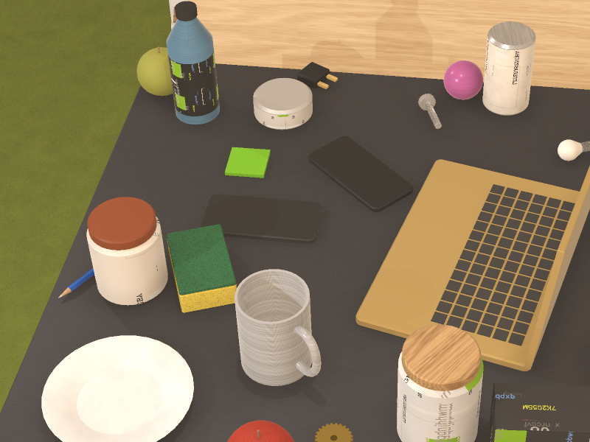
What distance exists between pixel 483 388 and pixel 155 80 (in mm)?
693

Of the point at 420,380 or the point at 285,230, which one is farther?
the point at 285,230

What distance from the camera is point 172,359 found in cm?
147.8

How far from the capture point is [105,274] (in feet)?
5.02

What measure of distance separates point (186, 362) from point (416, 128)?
1.710 ft

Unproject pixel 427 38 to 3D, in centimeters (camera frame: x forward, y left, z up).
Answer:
(214.1, -22.5, 31.0)

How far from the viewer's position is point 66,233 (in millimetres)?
3023

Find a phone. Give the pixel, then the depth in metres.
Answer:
(361, 174), 1.716 metres

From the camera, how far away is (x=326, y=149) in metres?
1.76

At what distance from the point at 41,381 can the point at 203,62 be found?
0.52 metres

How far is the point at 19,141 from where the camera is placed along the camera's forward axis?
10.789 feet

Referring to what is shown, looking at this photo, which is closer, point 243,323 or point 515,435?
point 515,435

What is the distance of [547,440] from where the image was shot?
132.1 cm

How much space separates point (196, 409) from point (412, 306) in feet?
0.95

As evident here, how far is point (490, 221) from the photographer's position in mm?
1632

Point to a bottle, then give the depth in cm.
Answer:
(192, 67), 175.3 cm

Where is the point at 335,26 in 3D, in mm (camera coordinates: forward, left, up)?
(2157, -69, 332)

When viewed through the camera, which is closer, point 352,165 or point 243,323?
point 243,323

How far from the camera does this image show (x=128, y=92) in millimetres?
3423
